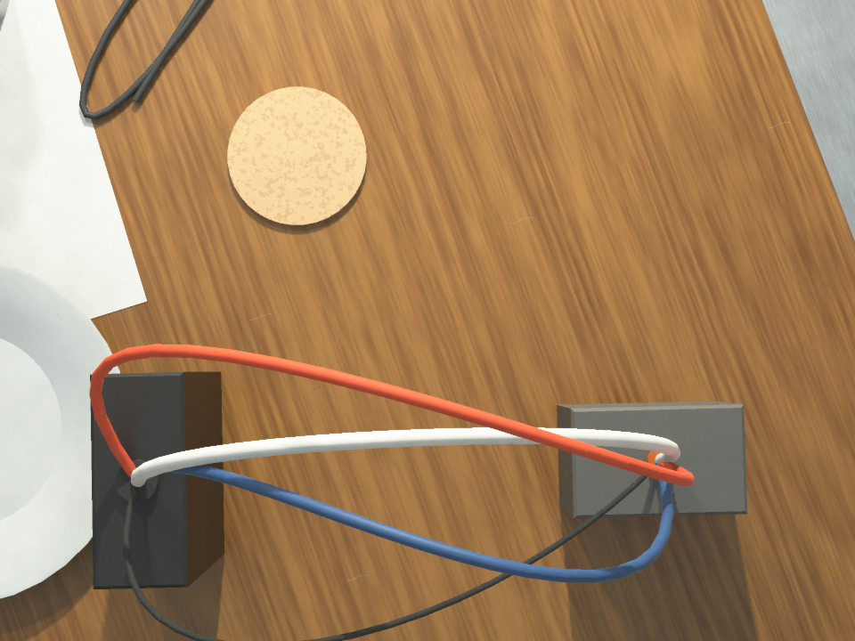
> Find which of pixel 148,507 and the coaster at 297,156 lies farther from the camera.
the coaster at 297,156
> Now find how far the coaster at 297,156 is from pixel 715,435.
32.9 centimeters
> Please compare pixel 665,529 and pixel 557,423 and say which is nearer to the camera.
pixel 665,529
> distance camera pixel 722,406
80.5 centimeters
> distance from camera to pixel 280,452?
64.3 centimeters
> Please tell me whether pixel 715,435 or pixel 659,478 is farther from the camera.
pixel 715,435
